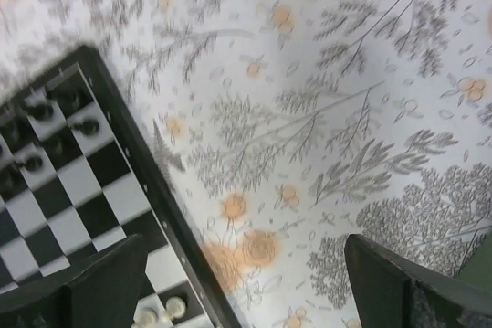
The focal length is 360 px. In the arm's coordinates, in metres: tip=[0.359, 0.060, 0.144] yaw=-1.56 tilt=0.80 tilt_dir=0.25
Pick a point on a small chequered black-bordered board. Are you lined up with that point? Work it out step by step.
Small chequered black-bordered board: pixel (72, 182)
Going straight down, the gripper lands at: (285, 208)
Offset right in the picture ~ -0.176 m
Offset up in the picture ~ 0.020 m
Picture right, in the arm's axes = (cos(yaw), sin(yaw)) = (cos(-1.56), sin(-1.56)) = (0.011, -1.000)
Picture up, in the arm's axes = (-sin(yaw), cos(yaw)) = (1.000, 0.011)
Move = offset right * picture right + offset up * picture up = -0.176 * (0.011, -1.000) + 0.020 * (1.000, 0.011) = (0.018, 0.176) m
Goal = tip + move = (0.359, 0.060) + (0.018, 0.176) = (0.377, 0.236) m
Distance to move = sqrt(0.018**2 + 0.176**2) = 0.177 m
Lined up (within 0.02 m)? 0.177 >= 0.02, so no
